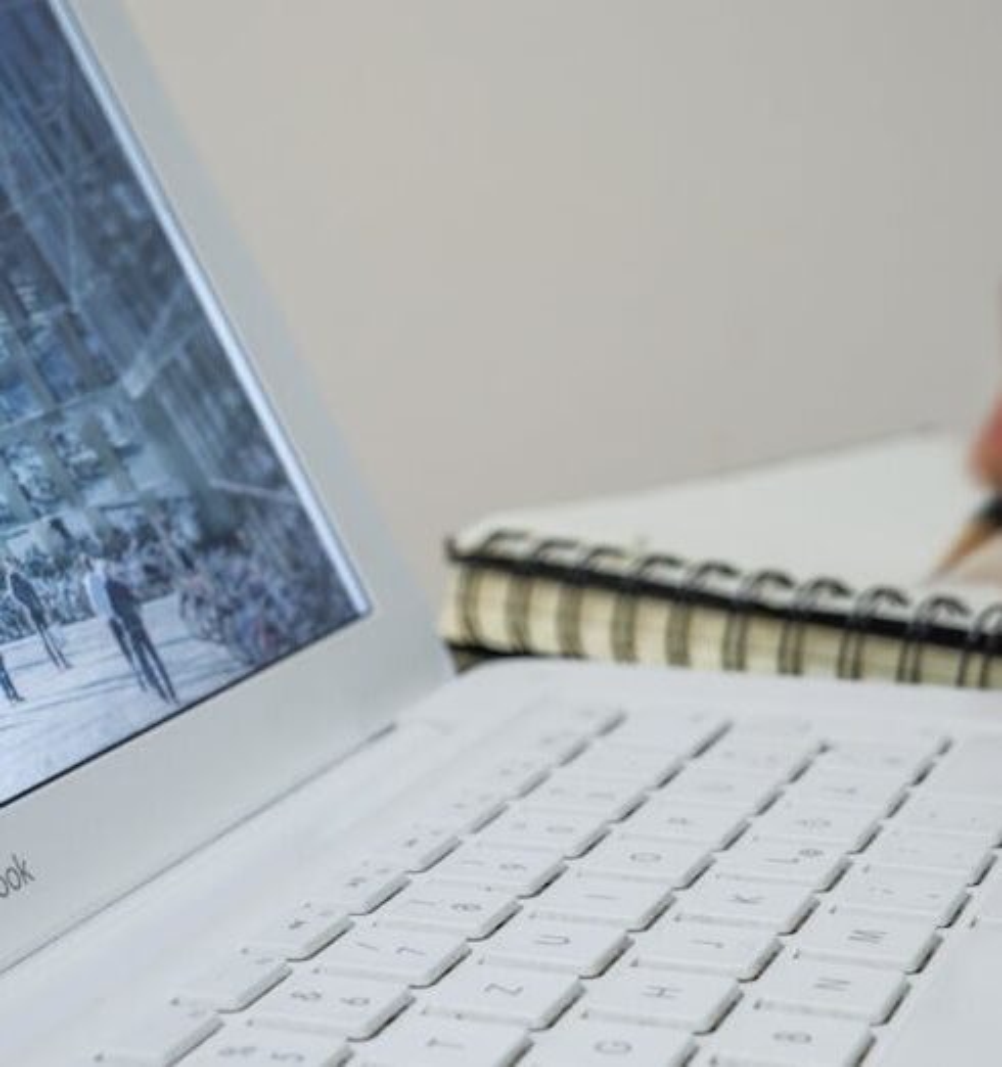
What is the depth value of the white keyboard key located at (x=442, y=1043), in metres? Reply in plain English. It's roughly 0.283 m from the lens.
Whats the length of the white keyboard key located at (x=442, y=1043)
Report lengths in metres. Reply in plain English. I'd say 0.015 m.
